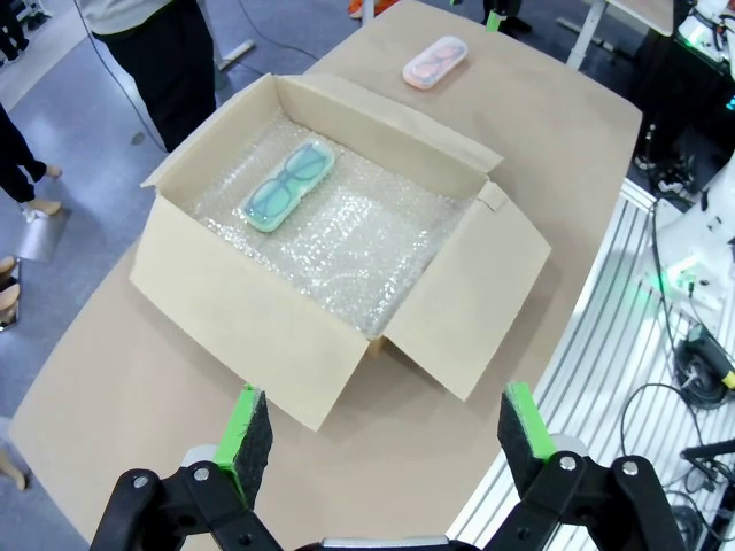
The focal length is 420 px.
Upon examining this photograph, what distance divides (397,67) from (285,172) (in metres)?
0.339

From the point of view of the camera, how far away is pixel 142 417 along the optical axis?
477 mm

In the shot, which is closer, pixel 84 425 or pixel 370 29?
pixel 84 425

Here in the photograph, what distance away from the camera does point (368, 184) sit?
601 mm

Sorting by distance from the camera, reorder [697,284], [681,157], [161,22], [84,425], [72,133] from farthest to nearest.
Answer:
[72,133] → [681,157] → [161,22] → [697,284] → [84,425]

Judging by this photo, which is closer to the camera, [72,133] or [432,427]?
[432,427]

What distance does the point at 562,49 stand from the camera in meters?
2.102

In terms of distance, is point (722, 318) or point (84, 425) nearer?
point (84, 425)

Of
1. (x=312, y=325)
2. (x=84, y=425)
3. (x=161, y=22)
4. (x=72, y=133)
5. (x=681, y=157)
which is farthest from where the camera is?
(x=72, y=133)

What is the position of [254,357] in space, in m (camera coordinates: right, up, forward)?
(-0.129, -0.086, 0.460)

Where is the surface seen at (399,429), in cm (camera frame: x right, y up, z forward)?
(3.8, -17.8, 48.1)

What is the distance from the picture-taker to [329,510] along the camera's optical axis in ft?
1.452

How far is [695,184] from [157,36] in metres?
2.422

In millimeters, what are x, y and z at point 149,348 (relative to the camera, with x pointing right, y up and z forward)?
(-298, -90, 513)

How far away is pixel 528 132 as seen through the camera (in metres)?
0.656

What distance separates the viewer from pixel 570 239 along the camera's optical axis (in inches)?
22.72

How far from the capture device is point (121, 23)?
29.27 inches

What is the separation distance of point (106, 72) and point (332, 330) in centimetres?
279.1

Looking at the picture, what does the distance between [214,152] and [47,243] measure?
1722 mm

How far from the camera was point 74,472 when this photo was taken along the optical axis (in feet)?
1.444

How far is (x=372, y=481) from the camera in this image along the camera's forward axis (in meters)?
0.456

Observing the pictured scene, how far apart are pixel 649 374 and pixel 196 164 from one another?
0.851 metres

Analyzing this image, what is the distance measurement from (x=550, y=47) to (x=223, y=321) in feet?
8.392
